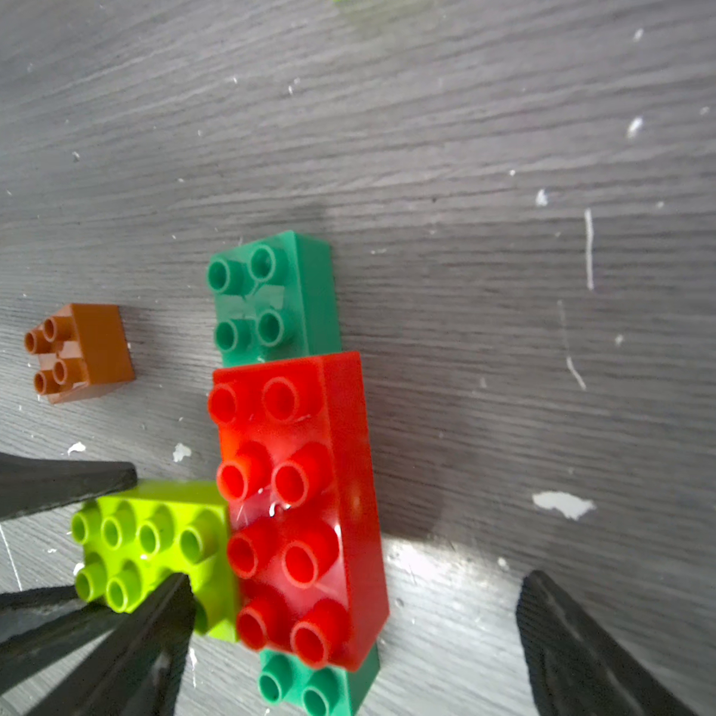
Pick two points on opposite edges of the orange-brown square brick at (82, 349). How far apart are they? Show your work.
True span ≈ 3.8 cm
Opposite edges: (38, 360), (126, 339)
Span in the image = √((126 − 38)² + (360 − 339)²) = 90 px
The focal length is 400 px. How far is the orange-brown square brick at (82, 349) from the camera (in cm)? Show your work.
Distance from the camera = focal length × true span / span in the image = 400 × 3.8 / 90 = 16.9 cm
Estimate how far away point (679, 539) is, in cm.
8.8
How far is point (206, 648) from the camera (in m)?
0.167
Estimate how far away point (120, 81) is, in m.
0.162
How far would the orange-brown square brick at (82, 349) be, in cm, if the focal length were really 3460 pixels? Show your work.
Distance from the camera = focal length × true span / span in the image = 3460 × 3.8 / 90 = 146.1 cm
